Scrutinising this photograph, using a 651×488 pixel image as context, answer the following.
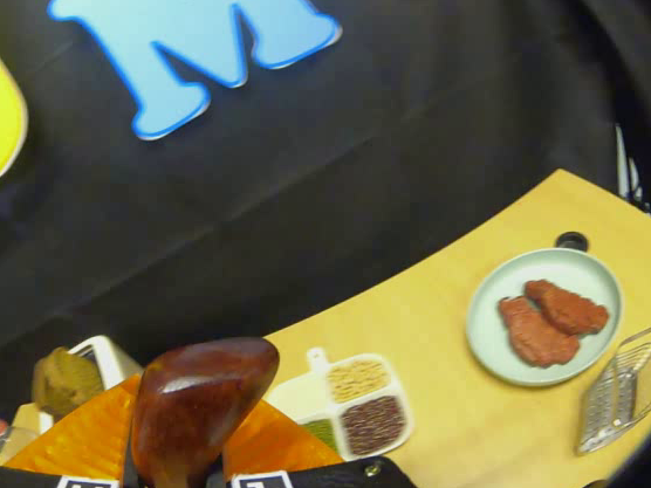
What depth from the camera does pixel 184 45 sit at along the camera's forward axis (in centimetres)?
41.0

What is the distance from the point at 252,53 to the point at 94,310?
0.51m

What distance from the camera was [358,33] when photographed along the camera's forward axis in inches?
19.31

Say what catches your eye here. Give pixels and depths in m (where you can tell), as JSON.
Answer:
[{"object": "wooden spoon", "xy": [196, 412], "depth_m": 0.069}, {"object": "pale plate", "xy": [490, 341]}, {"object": "wooden table", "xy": [446, 469]}, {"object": "wire rack", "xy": [623, 387]}]

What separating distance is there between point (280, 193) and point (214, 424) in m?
0.49

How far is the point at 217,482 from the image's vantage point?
7.5 centimetres

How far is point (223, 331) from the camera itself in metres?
0.61

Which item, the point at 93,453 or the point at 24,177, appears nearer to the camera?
the point at 93,453

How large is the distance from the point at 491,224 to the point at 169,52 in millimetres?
571

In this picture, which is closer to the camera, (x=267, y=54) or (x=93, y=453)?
(x=93, y=453)

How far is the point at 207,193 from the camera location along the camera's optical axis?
504mm

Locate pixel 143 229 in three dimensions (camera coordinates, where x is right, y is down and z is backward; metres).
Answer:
(-0.257, -0.022, -0.490)

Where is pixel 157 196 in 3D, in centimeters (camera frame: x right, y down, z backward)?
(-23.0, -7.6, -47.8)

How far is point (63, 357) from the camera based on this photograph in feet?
1.05

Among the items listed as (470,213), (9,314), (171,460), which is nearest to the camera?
(171,460)

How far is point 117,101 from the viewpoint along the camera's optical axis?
40.6 centimetres

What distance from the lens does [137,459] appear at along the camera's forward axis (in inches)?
2.88

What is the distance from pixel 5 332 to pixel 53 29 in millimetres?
587
